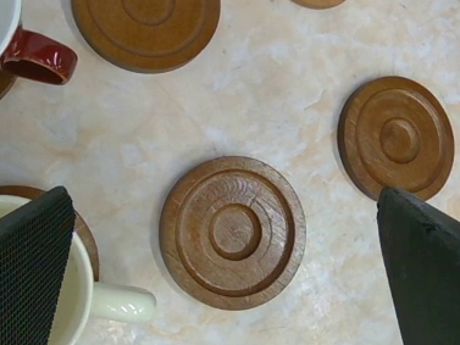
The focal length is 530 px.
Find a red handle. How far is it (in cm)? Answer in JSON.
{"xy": [38, 59], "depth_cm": 28.4}
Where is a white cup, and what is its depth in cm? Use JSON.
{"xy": [114, 302], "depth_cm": 27.4}
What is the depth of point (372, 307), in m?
0.416
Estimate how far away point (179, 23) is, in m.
0.391
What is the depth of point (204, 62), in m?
0.403
